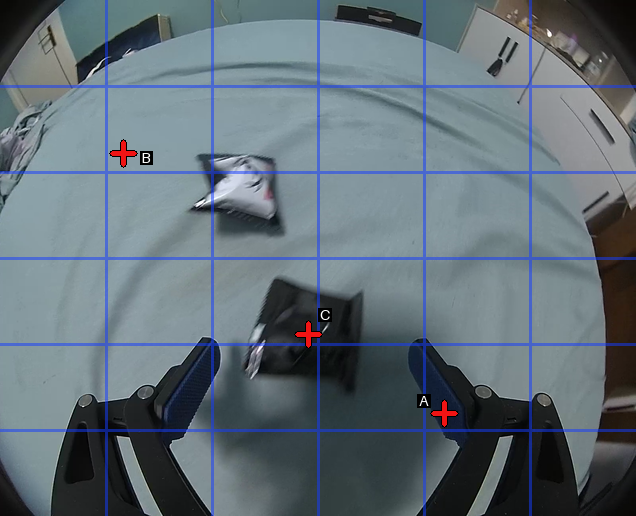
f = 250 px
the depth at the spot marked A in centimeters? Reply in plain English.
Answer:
That's 7 centimeters.
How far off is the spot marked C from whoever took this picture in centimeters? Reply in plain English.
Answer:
Around 11 centimeters.
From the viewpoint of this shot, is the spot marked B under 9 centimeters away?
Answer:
no
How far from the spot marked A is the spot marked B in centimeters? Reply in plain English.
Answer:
Estimated: 31 centimeters.
